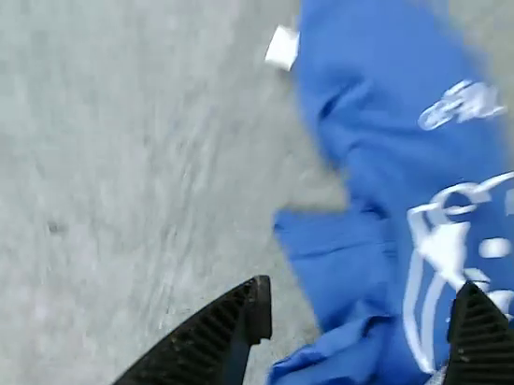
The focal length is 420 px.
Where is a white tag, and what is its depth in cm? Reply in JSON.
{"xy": [280, 44], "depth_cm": 26.1}
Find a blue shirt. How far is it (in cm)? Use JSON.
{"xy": [401, 186], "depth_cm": 24.0}
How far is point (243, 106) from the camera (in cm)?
26.1
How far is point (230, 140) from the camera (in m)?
0.26
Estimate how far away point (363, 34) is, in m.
0.25
